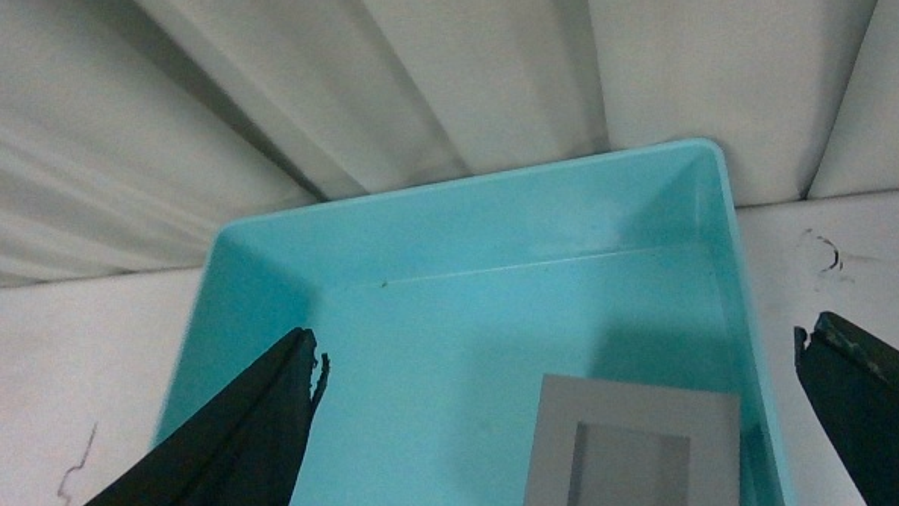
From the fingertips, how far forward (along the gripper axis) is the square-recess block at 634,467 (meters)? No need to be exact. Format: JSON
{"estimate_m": 0.10}
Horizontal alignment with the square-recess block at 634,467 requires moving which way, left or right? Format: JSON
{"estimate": "right"}
